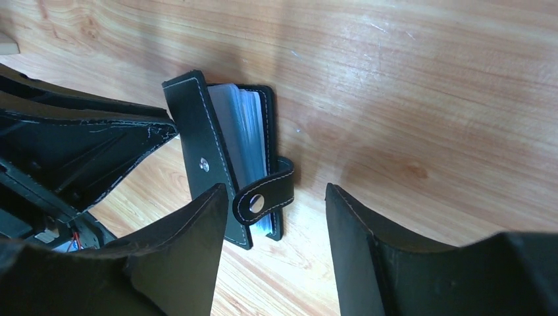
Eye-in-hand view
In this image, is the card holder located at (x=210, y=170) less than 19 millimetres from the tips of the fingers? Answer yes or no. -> No
